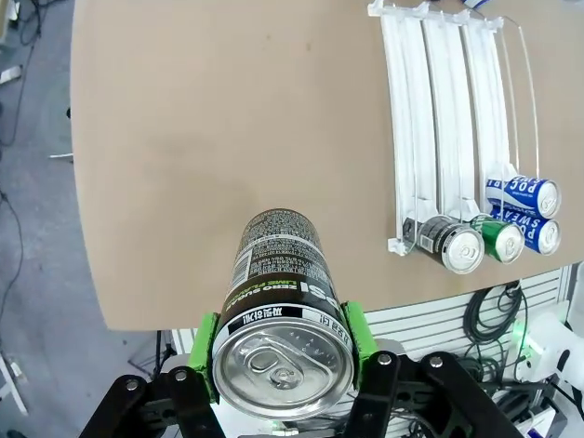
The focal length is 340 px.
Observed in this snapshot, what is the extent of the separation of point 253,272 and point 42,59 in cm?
172.2

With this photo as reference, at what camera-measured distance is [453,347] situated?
0.717 meters

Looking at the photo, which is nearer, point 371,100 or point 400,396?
point 400,396

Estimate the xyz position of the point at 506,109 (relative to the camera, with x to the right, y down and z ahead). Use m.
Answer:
(0.366, -0.188, 0.475)

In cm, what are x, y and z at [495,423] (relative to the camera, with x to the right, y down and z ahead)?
(5.6, 5.6, 6.9)

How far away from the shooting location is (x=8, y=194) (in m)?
1.236

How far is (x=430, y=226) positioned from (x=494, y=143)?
222mm

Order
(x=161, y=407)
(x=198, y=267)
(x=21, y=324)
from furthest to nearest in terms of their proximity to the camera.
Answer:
(x=21, y=324) > (x=198, y=267) > (x=161, y=407)

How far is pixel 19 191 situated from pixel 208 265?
4.643 feet

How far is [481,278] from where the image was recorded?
0.524 metres

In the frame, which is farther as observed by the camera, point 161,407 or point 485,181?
point 485,181

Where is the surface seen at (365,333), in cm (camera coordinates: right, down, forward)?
(2.8, 4.3, 12.0)

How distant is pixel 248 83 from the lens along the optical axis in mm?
442

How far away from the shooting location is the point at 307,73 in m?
0.446

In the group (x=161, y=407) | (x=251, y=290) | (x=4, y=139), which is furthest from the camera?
(x=4, y=139)

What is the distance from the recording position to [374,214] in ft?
1.602

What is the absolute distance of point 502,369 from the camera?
0.735 metres

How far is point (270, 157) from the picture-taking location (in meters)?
0.463

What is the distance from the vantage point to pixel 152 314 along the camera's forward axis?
19.40 inches

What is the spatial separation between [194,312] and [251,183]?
8.60 inches

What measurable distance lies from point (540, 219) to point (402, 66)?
0.973ft

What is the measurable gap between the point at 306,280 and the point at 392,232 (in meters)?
0.388
